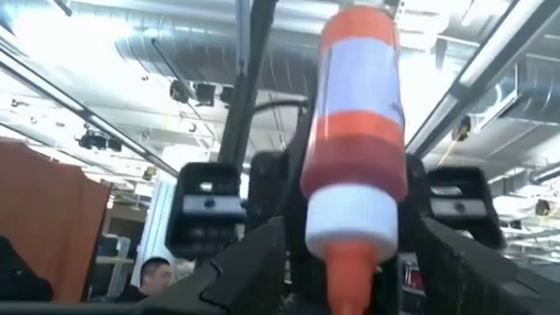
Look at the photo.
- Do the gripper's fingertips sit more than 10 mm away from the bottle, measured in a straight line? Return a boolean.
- True
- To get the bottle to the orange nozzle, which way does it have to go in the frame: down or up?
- Down
